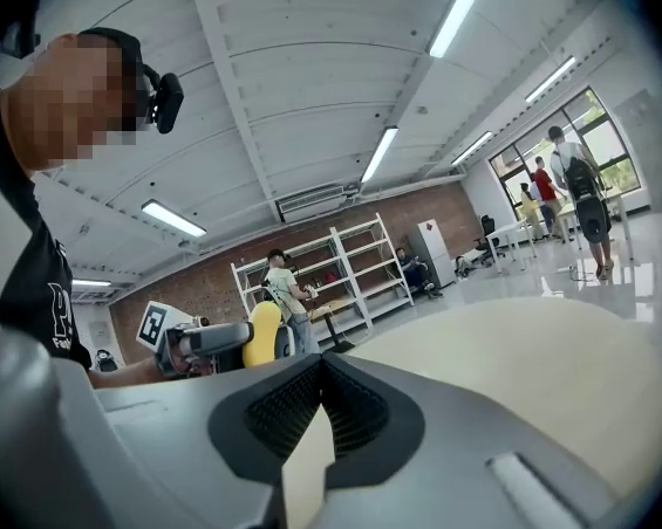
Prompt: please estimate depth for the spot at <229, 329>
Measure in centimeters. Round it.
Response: Roughly 18 centimeters from the viewpoint.

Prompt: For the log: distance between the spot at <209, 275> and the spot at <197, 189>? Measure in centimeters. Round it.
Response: 223 centimeters or so.

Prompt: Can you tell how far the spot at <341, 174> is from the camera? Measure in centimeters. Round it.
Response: Somewhere near 329 centimeters.

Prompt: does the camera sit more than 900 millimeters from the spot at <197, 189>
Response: yep

